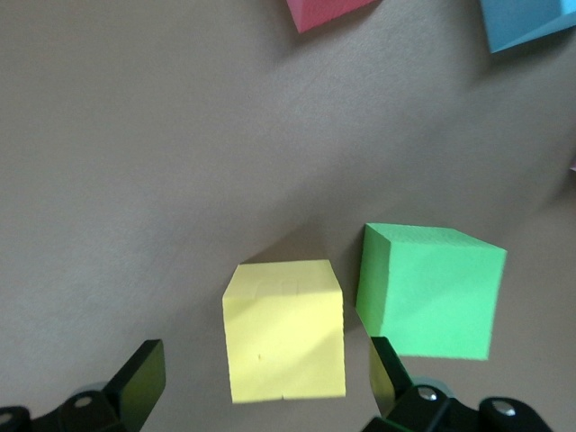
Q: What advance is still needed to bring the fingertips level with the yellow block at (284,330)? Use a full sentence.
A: The fingertips would draw level with the yellow block at (284,330) after a forward move of 0.018 metres.
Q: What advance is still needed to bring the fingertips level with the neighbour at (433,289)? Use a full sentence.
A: The fingertips would draw level with the neighbour at (433,289) after a forward move of 0.017 metres.
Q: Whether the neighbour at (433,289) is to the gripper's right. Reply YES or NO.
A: YES.
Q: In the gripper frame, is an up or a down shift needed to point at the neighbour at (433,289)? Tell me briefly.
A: Move up.
